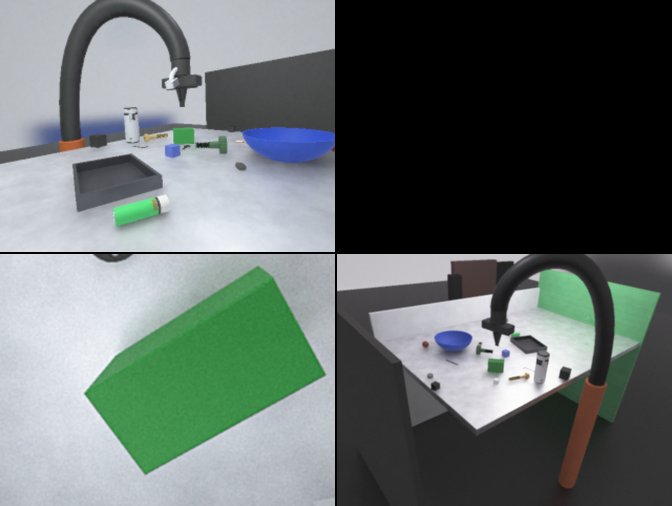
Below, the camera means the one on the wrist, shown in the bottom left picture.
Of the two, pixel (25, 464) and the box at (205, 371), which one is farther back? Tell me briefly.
Between pixel (25, 464) and the box at (205, 371), the object deeper in the scene is pixel (25, 464).
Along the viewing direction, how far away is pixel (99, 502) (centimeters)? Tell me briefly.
From the lens, pixel (99, 502) is about 22.6 centimeters away.
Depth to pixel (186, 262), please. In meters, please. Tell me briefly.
In this image, the depth of pixel (186, 262) is roughly 0.186 meters.
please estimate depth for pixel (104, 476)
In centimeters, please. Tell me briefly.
Pixel (104, 476) lies at roughly 22.1 centimeters from the camera.
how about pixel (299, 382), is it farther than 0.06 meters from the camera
Yep.
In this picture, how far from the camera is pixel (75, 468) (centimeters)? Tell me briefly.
The z-distance from the camera to pixel (75, 468) is 22.1 centimeters.
